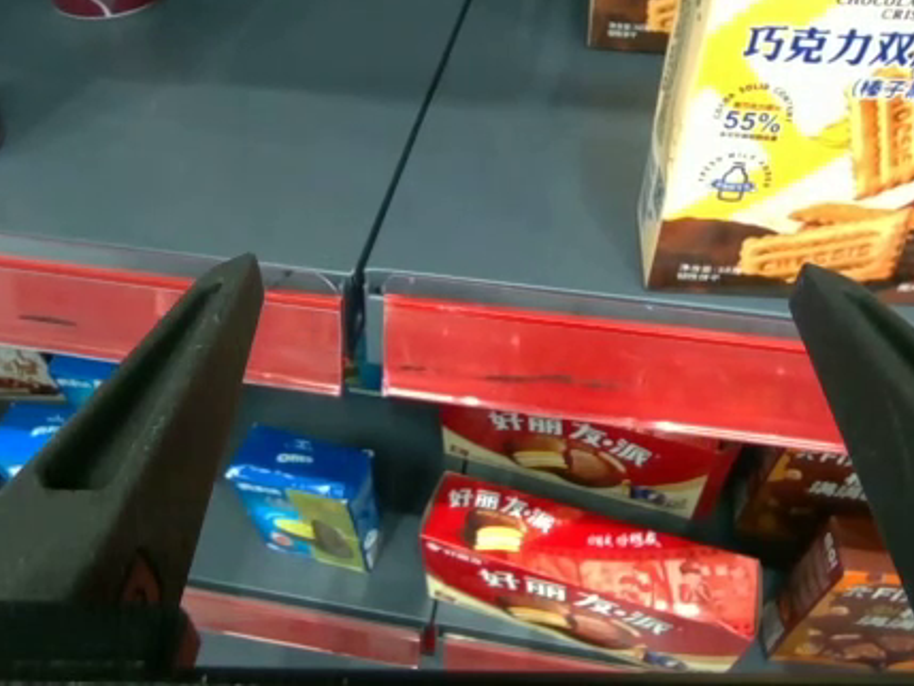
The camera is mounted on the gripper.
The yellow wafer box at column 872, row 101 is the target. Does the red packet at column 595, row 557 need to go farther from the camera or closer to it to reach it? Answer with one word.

closer

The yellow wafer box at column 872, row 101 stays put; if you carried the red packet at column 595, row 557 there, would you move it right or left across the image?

right

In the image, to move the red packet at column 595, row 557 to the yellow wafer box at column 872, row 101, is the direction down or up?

up

